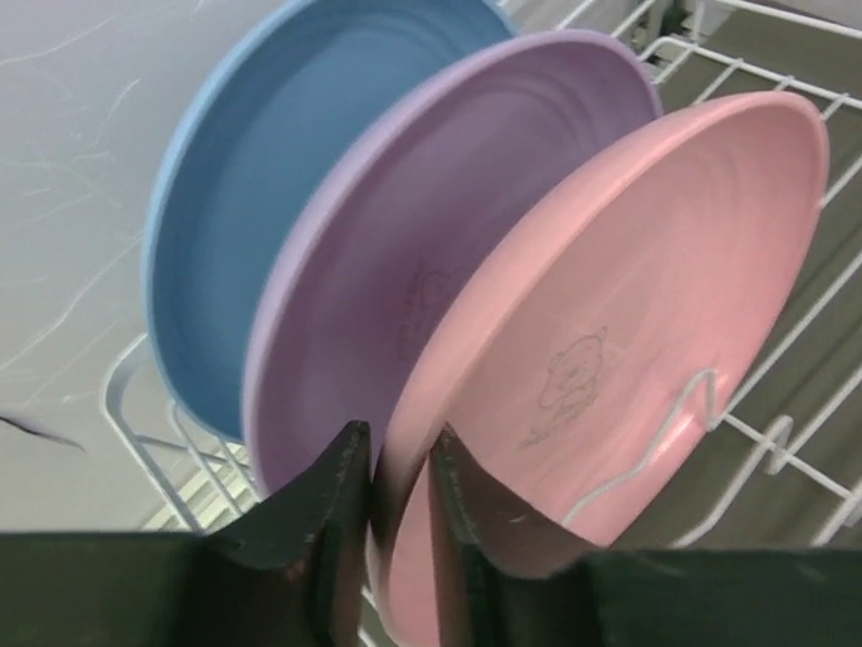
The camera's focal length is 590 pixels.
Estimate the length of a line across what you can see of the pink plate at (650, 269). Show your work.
Actual size ≈ 17.2 cm
Edge pixels: (385, 625), (784, 93)
Size in the image = √((784 − 385)² + (625 − 93)²) = 665 px
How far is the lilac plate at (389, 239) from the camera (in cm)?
16.4
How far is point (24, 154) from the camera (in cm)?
20.3
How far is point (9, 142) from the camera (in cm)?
19.7
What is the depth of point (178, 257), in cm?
18.6
